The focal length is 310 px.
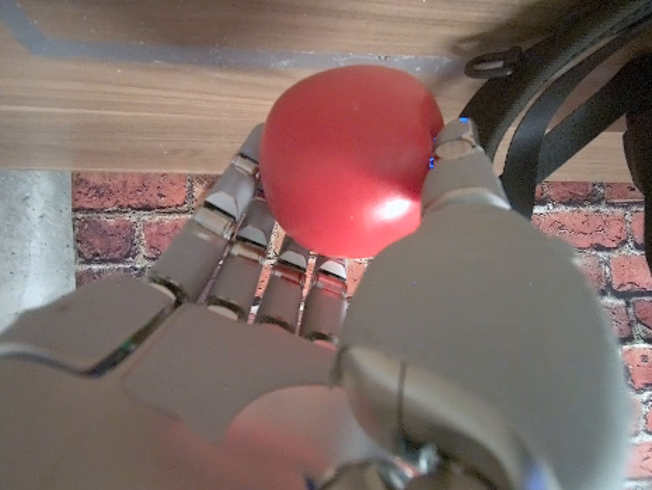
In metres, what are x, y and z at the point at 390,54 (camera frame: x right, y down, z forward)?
(0.043, -0.121, 0.221)

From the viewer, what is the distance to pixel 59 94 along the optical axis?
0.791 feet

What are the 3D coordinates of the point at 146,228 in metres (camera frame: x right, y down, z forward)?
(-0.268, -0.023, 0.443)

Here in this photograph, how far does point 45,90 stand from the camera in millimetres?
235

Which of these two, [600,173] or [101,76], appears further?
[600,173]

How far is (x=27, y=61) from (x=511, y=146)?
349mm

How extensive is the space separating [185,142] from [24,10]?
17.5 cm

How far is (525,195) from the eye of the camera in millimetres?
253

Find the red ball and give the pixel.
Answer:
(348, 156)

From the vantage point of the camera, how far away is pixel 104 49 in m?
0.197

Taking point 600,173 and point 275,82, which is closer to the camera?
point 275,82

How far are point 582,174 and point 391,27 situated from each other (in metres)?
0.472

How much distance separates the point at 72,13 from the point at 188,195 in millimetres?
294

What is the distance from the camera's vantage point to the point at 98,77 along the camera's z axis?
0.735 feet

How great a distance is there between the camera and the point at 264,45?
205mm

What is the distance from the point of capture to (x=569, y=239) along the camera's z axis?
54.2 centimetres

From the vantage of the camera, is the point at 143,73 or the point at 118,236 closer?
the point at 143,73

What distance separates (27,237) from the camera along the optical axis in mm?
434
